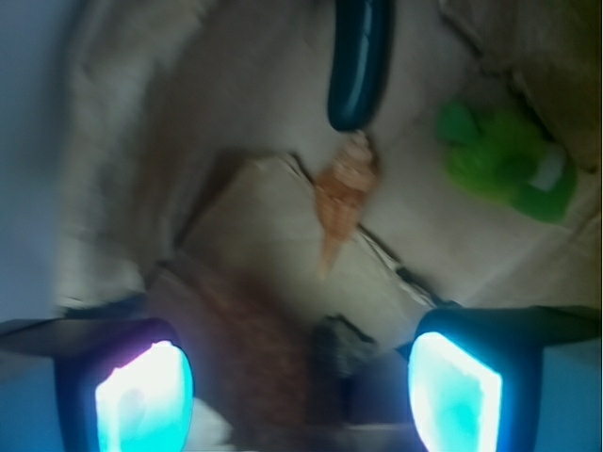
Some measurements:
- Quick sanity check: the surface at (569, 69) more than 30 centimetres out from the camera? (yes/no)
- no
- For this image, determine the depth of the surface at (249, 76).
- ~14.5 centimetres
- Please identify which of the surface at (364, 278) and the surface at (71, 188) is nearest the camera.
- the surface at (71, 188)
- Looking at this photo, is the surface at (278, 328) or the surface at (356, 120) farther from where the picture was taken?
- the surface at (278, 328)
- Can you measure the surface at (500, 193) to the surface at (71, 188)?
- ~16.0 centimetres
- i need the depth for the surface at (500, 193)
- ~13.1 centimetres
